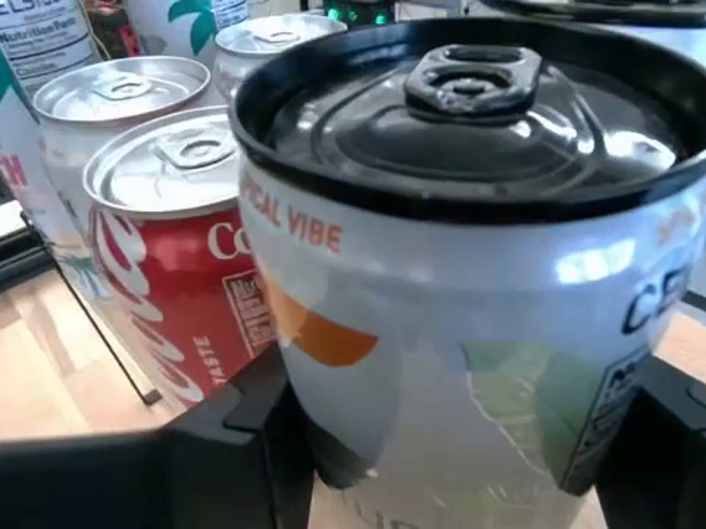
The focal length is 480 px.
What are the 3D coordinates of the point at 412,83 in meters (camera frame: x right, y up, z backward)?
(0.009, 0.026, -0.068)

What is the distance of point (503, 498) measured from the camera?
70 millimetres

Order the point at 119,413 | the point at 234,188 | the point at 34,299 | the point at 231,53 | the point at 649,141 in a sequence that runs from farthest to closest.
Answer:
the point at 34,299 > the point at 119,413 > the point at 231,53 > the point at 234,188 > the point at 649,141

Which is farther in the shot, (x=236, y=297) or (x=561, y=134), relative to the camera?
(x=236, y=297)

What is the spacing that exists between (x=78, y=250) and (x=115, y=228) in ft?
0.50

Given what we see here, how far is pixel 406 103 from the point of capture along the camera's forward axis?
0.226 ft

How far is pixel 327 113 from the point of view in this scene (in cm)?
7.1

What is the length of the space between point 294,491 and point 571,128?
0.225 feet

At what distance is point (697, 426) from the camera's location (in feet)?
0.19

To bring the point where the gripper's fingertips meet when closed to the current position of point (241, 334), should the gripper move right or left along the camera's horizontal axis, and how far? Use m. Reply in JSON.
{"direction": "left", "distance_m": 0.047}

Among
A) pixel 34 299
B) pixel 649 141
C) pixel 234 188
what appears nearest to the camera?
pixel 649 141

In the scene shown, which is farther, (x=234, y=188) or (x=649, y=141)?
(x=234, y=188)

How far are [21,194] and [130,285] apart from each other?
15.7cm

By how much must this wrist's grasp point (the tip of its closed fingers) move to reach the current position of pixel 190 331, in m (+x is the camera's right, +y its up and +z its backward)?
(-0.059, 0.002, -0.011)

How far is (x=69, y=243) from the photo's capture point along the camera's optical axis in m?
0.24

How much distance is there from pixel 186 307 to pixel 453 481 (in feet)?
0.24

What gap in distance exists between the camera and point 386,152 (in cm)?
6.2

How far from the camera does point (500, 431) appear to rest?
0.06 m

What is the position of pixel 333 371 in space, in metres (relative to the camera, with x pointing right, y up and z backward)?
(-0.002, -0.014, -0.063)

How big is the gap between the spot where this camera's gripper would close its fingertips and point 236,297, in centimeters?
4.9

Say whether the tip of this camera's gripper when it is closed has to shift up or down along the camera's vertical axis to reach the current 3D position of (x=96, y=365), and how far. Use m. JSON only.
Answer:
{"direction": "down", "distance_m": 0.068}

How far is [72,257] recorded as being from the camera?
24.6 cm

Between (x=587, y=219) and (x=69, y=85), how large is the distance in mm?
181

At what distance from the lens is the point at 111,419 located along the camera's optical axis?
0.39m

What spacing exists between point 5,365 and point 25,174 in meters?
0.30

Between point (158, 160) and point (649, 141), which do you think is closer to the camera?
point (649, 141)

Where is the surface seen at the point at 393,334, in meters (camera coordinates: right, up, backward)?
(0.005, -0.008, -0.054)
